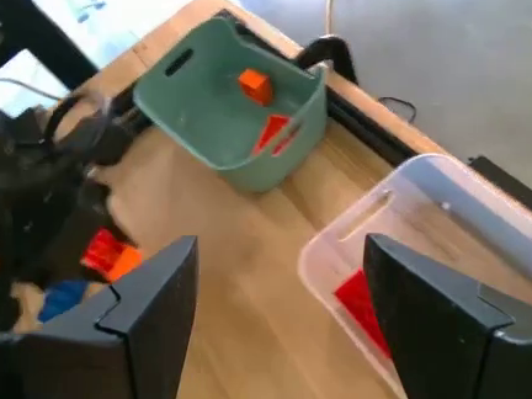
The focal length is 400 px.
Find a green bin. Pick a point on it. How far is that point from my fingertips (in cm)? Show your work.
Where the fingertips would meet: pixel (286, 251), depth ≈ 10.9 cm
Green bin: pixel (189, 95), depth ≈ 50.0 cm
Forward = object depth - fingertip depth = 50.0 - 10.9 = 39.1 cm
Right of the fingertips ≈ -8.4 cm
Down from the fingertips ≈ -12.8 cm
Distance = sqrt(forward^2 + right^2 + down^2) = sqrt(39.1^2 + (-8.4)^2 + (-12.8)^2) = 42.0 cm
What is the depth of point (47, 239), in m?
0.283
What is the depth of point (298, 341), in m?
0.336
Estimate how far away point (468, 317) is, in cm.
6.3
